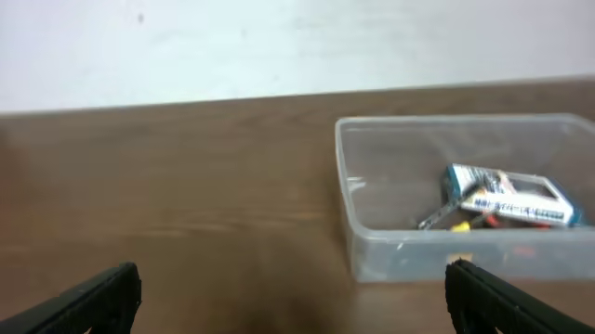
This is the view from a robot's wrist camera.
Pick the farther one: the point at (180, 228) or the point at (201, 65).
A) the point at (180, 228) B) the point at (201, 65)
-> B) the point at (201, 65)
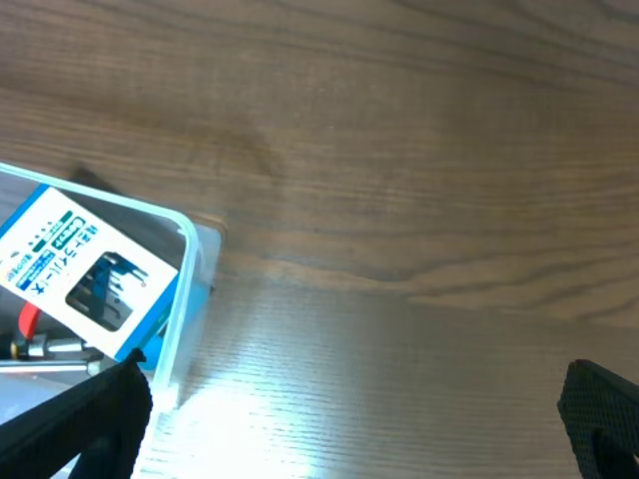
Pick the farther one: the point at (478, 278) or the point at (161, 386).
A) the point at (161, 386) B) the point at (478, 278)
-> B) the point at (478, 278)
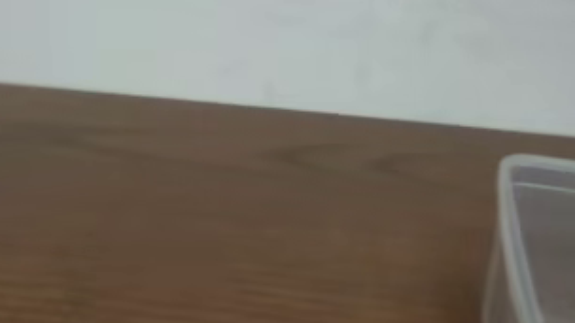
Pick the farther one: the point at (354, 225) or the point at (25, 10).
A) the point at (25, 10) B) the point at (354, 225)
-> A) the point at (25, 10)
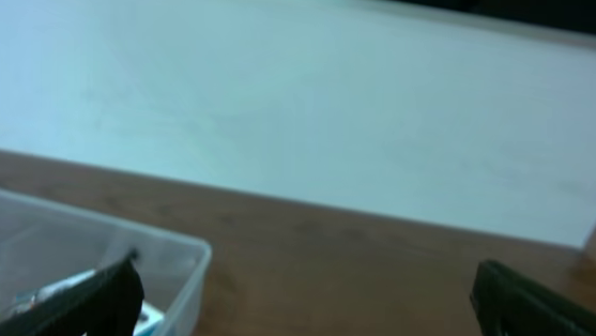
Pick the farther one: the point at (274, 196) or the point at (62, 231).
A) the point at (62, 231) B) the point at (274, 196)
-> B) the point at (274, 196)
